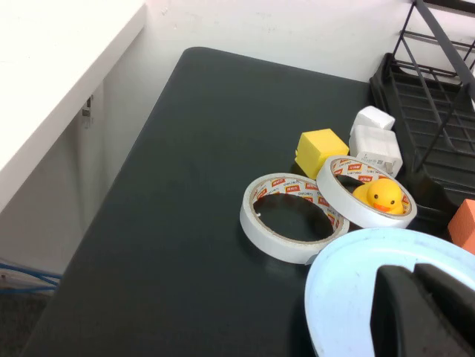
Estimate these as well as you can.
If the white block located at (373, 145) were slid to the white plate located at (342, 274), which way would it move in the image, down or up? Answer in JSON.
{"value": "down"}
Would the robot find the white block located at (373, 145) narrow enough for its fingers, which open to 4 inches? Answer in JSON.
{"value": true}
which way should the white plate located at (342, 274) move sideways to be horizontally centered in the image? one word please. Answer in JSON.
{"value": "left"}
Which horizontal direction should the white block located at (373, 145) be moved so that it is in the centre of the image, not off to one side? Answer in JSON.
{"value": "left"}
